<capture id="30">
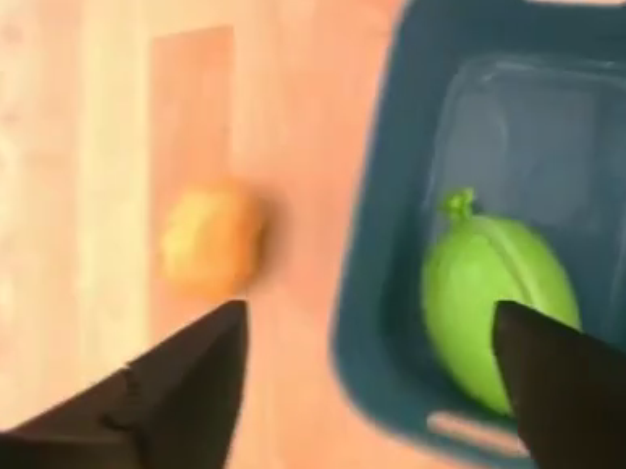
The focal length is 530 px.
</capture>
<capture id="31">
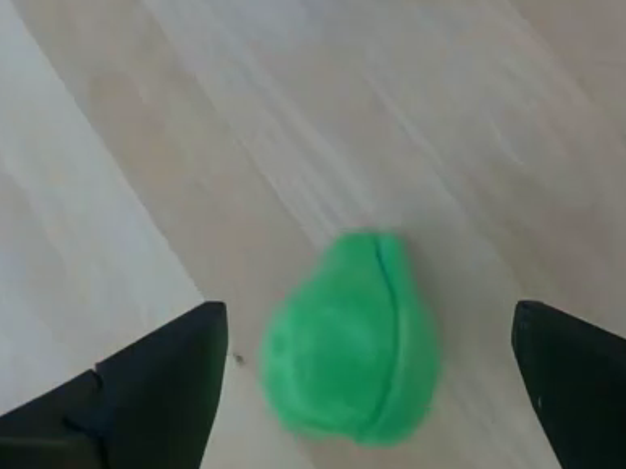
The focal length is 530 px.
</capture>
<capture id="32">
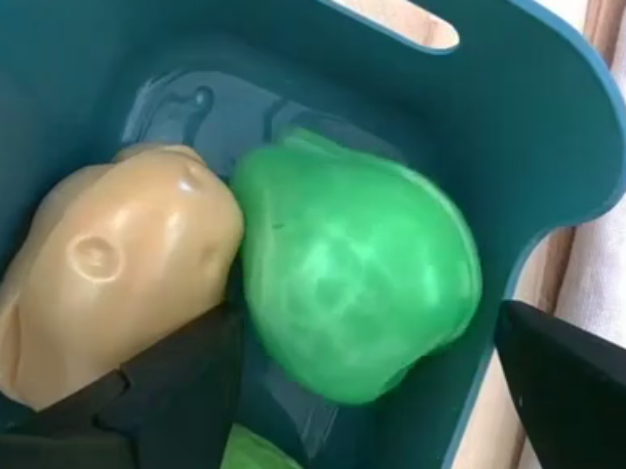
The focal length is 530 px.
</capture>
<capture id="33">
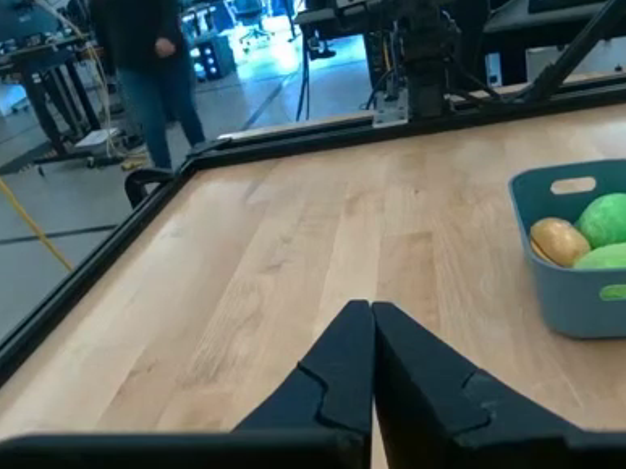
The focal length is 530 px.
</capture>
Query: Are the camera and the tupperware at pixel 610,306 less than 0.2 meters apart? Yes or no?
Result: No.
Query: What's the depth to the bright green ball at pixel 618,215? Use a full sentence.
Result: The depth of the bright green ball at pixel 618,215 is 0.360 meters.
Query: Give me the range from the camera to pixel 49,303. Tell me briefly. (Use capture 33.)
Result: The camera's distance to pixel 49,303 comes out to 0.510 meters.
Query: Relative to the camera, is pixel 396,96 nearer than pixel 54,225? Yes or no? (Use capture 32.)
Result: No.
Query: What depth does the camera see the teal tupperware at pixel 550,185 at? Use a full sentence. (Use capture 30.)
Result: The teal tupperware at pixel 550,185 is at a depth of 0.195 meters.
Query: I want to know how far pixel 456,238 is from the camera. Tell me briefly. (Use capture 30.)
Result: Pixel 456,238 lies at roughly 0.181 meters from the camera.
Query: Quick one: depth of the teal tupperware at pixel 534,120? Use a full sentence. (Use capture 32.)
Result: Looking through the camera, the teal tupperware at pixel 534,120 is about 0.101 meters away.
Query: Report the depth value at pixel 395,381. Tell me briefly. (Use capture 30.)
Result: The depth of pixel 395,381 is 0.188 meters.
